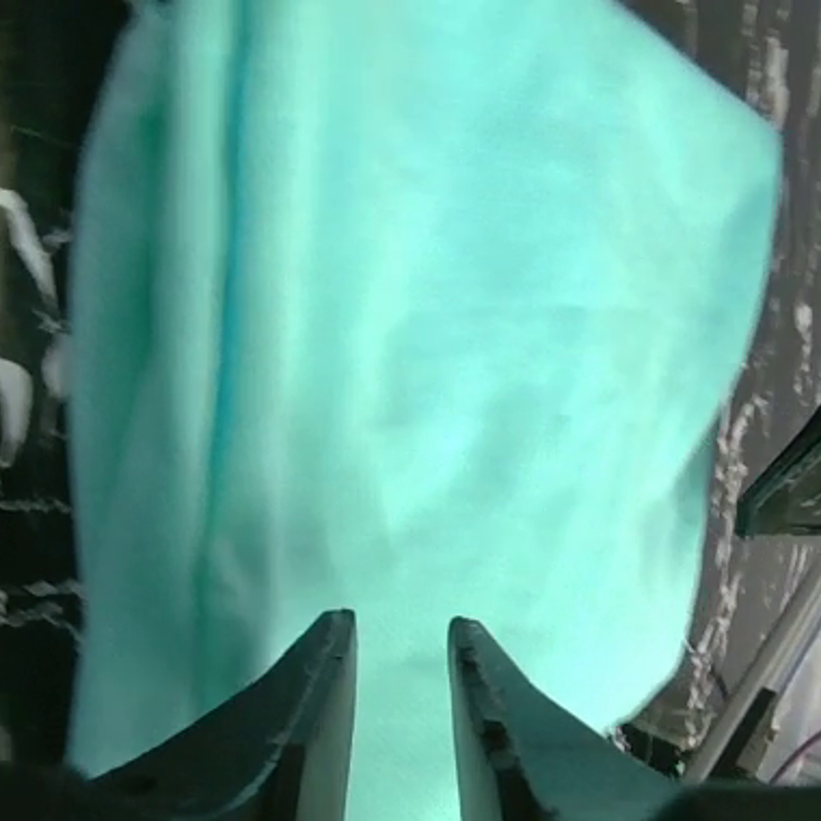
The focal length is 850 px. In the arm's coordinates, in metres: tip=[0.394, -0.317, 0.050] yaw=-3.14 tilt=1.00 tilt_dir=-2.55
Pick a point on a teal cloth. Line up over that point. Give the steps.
Teal cloth: at (420, 264)
Spot straight below the gripper: (339, 611)
Offset right in the image ≈ 0.028 m
Offset up in the image ≈ 0.060 m
Image right, in the arm's axes = (cos(yaw), sin(yaw)) = (cos(-3.14), sin(-3.14)) = (-1.000, -0.002)
Image up, in the arm's axes = (-sin(yaw), cos(yaw)) = (0.002, -1.000)
Move = offset right × image right + offset up × image up = 0.028 × (-1.000, -0.002) + 0.060 × (0.002, -1.000) = (-0.028, -0.060) m
New position = tip + move = (0.394, -0.317) + (-0.028, -0.060) = (0.366, -0.377) m
Length of the move = √((-0.028)² + (-0.060)²) = 0.066 m
Already lined up (within 0.02 m)? 0.066 ≥ 0.02, so no
